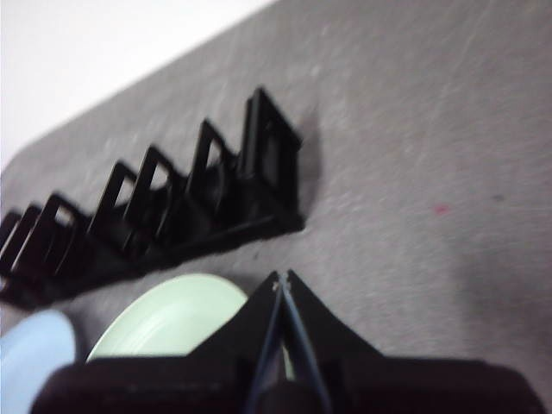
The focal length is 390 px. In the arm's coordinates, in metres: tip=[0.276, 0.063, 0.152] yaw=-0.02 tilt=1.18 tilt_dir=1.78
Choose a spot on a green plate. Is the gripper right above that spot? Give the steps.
Green plate: at (173, 315)
Going straight down, the gripper lands at: (399, 399)
Offset right in the image ≈ -0.185 m
Offset up in the image ≈ 0.094 m
Image right, in the arm's axes = (cos(yaw), sin(yaw)) = (cos(-0.02), sin(-0.02)) = (1.000, -0.020)
Image up, in the arm's axes = (-sin(yaw), cos(yaw)) = (0.020, 1.000)
Move = offset right * image right + offset up * image up = -0.185 * (1.000, -0.020) + 0.094 * (0.020, 1.000) = (-0.183, 0.098) m
Target = tip + move = (0.276, 0.063) + (-0.183, 0.098) = (0.093, 0.161) m
Distance to move = sqrt((-0.183)^2 + 0.098^2) = 0.208 m
Lined up (within 0.02 m)? 0.208 >= 0.02, so no
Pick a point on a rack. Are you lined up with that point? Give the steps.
Rack: at (250, 185)
Going straight down, the gripper lands at: (399, 399)
Offset right in the image ≈ -0.066 m
Offset up in the image ≈ 0.141 m
Image right, in the arm's axes = (cos(yaw), sin(yaw)) = (cos(-0.02), sin(-0.02)) = (1.000, -0.020)
Image up, in the arm's axes = (-sin(yaw), cos(yaw)) = (0.020, 1.000)
Move = offset right * image right + offset up * image up = -0.066 * (1.000, -0.020) + 0.141 * (0.020, 1.000) = (-0.063, 0.142) m
Target = tip + move = (0.276, 0.063) + (-0.063, 0.142) = (0.213, 0.205) m
Distance to move = sqrt((-0.063)^2 + 0.142^2) = 0.155 m
Lined up (within 0.02 m)? 0.155 >= 0.02, so no
